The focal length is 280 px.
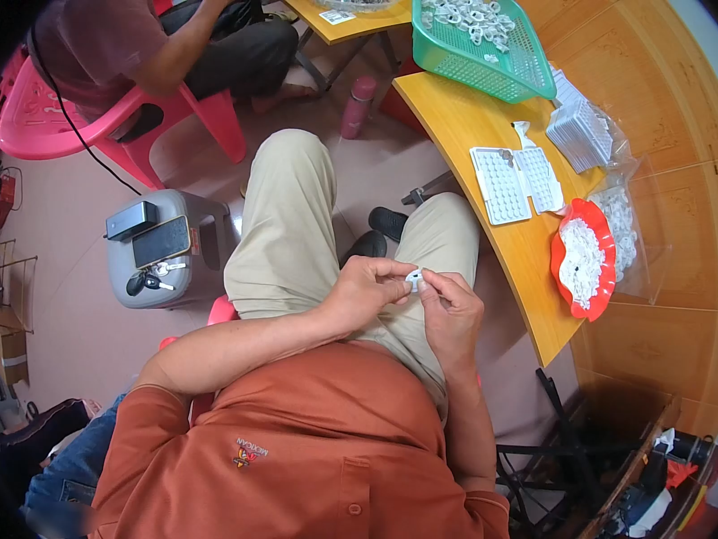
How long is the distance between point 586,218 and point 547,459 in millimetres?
1407

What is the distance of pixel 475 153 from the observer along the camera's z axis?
0.39m

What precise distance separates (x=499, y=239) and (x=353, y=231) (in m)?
0.53

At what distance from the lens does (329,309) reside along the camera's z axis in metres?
0.30

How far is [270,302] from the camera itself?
0.37 metres

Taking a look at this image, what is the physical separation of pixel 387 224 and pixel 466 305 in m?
0.61

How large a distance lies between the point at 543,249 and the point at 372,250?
51.9 cm

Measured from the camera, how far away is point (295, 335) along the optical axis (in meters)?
0.29

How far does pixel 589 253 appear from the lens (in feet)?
1.35

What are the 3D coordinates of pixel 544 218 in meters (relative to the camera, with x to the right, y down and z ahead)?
(0.348, -0.099, 0.431)

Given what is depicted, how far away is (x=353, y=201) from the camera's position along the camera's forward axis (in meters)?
0.88

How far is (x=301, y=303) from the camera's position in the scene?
1.278 ft

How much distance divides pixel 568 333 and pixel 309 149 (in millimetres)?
610

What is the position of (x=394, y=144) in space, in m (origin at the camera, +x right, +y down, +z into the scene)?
(0.127, -0.458, 0.937)

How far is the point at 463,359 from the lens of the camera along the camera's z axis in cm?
30.8

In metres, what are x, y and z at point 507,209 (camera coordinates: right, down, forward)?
(0.245, -0.101, 0.401)

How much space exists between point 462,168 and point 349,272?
0.812ft

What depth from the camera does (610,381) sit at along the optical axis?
0.98 meters
